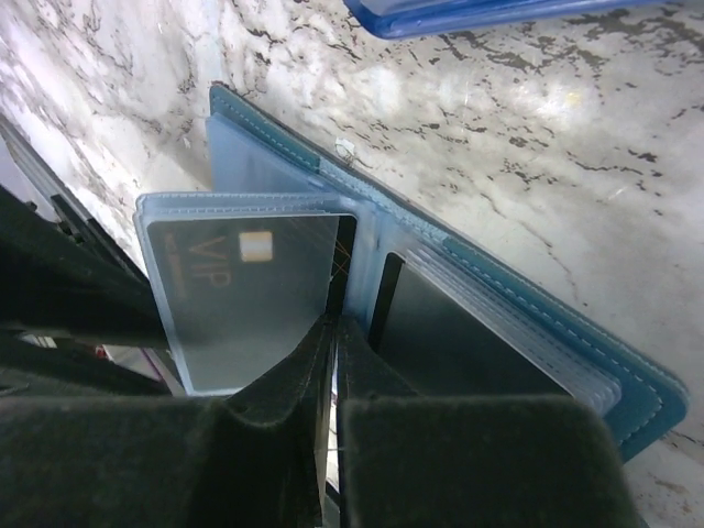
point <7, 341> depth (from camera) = 4.2 inches.
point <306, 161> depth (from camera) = 5.0 inches.
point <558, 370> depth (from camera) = 3.5 inches.
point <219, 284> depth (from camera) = 5.1 inches.
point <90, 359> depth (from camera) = 4.6 inches.
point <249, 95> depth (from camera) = 5.4 inches.
